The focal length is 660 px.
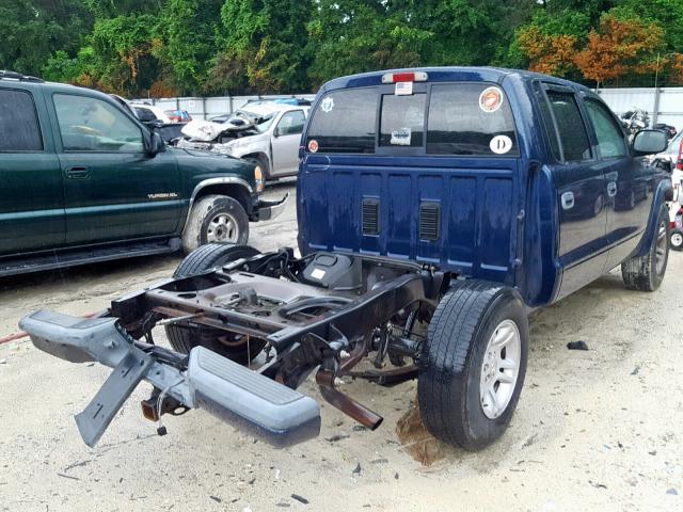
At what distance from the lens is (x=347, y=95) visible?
452 cm

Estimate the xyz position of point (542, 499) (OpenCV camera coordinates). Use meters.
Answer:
(0.93, 1.12, 3.03)

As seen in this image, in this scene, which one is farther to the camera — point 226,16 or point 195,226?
point 226,16

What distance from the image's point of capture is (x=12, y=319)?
18.6ft

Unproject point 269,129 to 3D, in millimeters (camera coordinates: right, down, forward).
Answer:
(-1445, -2537, 13188)

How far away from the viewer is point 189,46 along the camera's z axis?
1457 inches

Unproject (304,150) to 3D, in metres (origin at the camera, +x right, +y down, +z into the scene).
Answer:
(-0.26, -0.76, 4.73)

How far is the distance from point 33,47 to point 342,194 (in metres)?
44.6

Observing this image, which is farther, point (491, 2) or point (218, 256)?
point (491, 2)

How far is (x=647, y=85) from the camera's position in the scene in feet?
87.1

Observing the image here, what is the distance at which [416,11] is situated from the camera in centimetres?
3139

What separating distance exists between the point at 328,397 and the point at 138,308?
1298 millimetres

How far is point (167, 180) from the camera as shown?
702 cm

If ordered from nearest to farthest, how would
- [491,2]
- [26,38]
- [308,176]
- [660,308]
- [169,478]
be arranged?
[169,478] → [308,176] → [660,308] → [491,2] → [26,38]

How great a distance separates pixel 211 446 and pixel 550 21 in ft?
87.8

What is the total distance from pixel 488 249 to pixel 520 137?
26.8 inches

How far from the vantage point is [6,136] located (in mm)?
5828

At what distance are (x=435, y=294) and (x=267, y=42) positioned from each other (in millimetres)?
31865

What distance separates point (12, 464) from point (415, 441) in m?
2.10

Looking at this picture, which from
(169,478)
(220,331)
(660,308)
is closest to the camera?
(169,478)

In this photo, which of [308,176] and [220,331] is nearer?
[220,331]

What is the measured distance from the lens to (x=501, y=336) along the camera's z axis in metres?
3.45

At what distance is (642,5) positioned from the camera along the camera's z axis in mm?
24984
